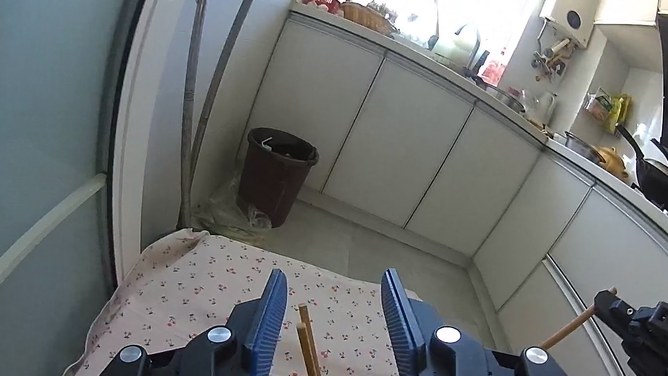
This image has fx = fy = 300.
Query: Camera distance of the cherry-print cloth at (x=184, y=285)?
Result: 43.0 centimetres
Query: Camera distance of the dark bin at (x=277, y=163)?
Result: 94.2 centimetres
Query: I'm wondering whether the dark bin at (x=277, y=163) is less wide than 50 centimetres. Write 1 for yes and 0 for no.
Result: 1
